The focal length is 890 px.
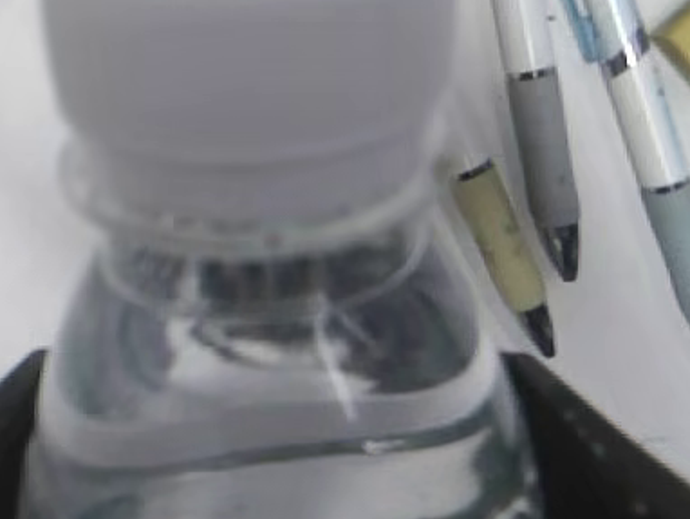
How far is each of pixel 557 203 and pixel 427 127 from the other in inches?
1.40

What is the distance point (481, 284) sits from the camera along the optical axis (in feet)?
0.749

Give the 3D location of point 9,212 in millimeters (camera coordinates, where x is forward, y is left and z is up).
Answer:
(203, 79, 11)

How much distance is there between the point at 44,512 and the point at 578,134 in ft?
0.520

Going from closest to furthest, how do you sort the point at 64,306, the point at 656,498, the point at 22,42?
the point at 656,498 < the point at 22,42 < the point at 64,306

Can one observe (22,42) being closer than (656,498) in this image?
No

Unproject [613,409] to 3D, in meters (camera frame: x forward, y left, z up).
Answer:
(0.244, -0.069, -0.038)

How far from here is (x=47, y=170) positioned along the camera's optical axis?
0.201 metres

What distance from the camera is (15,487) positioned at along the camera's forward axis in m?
0.094

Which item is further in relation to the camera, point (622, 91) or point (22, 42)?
point (622, 91)

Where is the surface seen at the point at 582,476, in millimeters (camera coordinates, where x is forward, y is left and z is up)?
(92, -23, -21)

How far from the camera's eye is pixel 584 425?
0.101 meters

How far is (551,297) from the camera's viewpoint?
0.231 metres

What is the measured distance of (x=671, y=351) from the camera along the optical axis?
24.1 centimetres

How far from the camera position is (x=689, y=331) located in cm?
24.0

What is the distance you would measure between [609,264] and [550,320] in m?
0.020

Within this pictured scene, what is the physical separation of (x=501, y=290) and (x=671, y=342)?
0.156 feet

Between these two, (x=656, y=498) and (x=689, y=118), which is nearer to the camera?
(x=656, y=498)

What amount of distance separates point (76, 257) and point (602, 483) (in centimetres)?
14.9

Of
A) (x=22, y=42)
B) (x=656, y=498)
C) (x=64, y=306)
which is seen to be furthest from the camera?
(x=64, y=306)

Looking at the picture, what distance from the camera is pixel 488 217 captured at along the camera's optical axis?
0.708 ft

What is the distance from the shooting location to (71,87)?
0.654 feet
